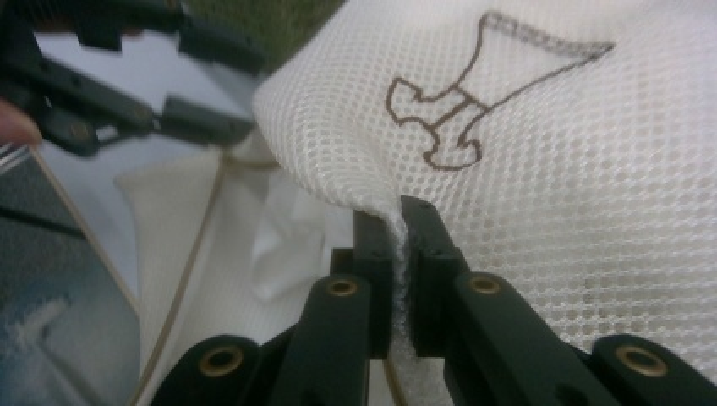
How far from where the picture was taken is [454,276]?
7.7cm

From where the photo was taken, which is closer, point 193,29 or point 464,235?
point 464,235

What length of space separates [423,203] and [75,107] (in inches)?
5.68

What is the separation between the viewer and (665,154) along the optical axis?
0.342 ft

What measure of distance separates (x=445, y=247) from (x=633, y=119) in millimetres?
84

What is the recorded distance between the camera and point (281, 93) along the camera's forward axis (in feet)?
0.43

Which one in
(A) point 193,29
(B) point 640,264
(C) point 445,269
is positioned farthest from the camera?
(A) point 193,29

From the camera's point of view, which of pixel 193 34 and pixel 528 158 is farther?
pixel 193 34

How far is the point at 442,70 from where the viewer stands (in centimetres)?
15.4

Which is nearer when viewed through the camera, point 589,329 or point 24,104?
point 589,329

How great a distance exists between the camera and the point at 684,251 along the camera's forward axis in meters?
0.10

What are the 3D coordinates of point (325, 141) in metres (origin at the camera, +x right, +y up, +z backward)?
(-0.010, 0.018, -0.109)

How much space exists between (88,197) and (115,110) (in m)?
0.15

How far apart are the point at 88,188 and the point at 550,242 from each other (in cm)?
29.8

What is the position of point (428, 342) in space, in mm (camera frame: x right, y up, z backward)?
(15, -30, -80)

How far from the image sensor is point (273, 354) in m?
0.06

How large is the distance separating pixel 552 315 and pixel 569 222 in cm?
2.8

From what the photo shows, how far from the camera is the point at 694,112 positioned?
0.346ft

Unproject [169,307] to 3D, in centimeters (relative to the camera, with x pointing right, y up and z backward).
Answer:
(-11.8, -6.5, -22.9)

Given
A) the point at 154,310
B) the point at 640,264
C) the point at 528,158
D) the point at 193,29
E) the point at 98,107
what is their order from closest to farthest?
the point at 640,264 → the point at 528,158 → the point at 98,107 → the point at 193,29 → the point at 154,310

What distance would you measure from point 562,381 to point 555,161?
0.275 ft

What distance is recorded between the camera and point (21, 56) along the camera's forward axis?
13.6 cm

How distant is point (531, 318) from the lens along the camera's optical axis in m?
0.06
